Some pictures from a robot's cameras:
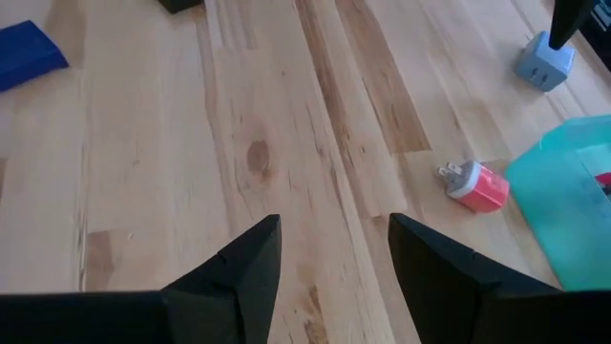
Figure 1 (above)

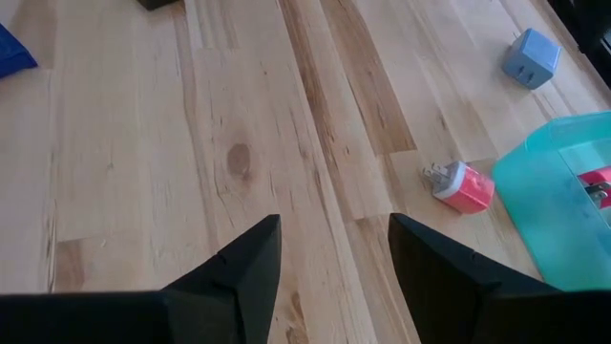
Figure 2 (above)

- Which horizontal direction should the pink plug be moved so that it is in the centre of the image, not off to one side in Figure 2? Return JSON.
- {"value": "left"}
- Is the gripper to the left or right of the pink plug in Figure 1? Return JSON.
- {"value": "left"}
